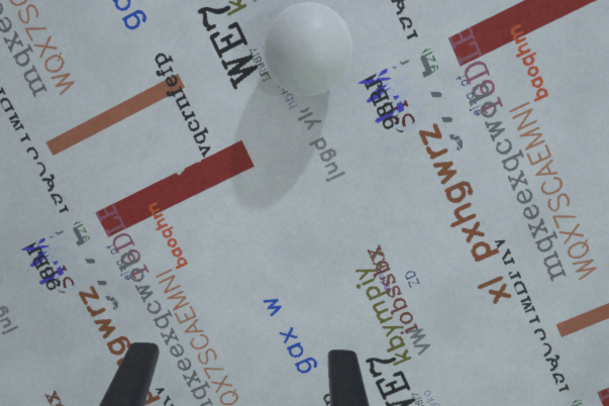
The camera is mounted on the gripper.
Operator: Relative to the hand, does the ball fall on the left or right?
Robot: right
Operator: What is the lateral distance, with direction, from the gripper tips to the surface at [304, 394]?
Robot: right: 1.9cm
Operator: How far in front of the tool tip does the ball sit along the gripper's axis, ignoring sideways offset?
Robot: around 12.7cm
